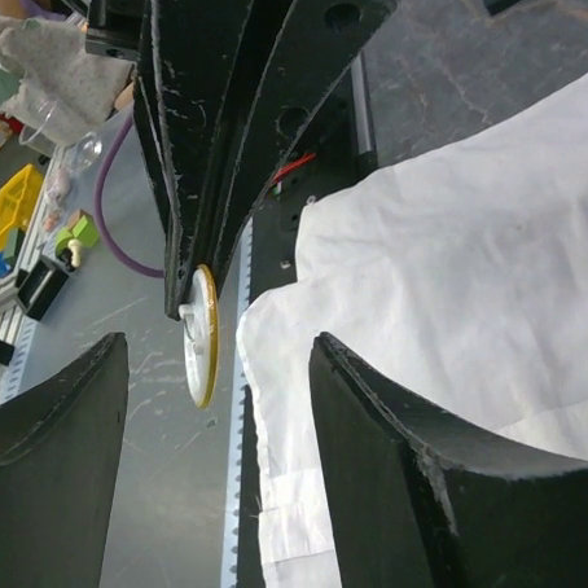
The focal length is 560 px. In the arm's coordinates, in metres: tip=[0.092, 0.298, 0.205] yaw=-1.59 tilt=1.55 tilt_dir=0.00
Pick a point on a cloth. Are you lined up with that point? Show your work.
Cloth: pixel (536, 270)
Going straight down, the gripper lands at: (470, 497)
Gap right in the image ≈ 0.062 m
Gap up in the image ≈ 0.106 m
Image right, in the arm's axes = (cos(yaw), sin(yaw)) = (cos(-1.59), sin(-1.59)) = (-0.019, -1.000)
Image up, in the arm's axes = (-sin(yaw), cos(yaw)) = (1.000, -0.019)
Move = gap right × image right + gap up × image up = 0.062 × (-0.019, -1.000) + 0.106 × (1.000, -0.019) = (0.105, -0.064) m
Target = tip + move = (0.092, 0.298) + (0.105, -0.064) = (0.197, 0.234) m
Distance to move = √(0.105² + (-0.064)²) = 0.123 m
Lined up (within 0.02 m)? 0.123 ≥ 0.02, so no
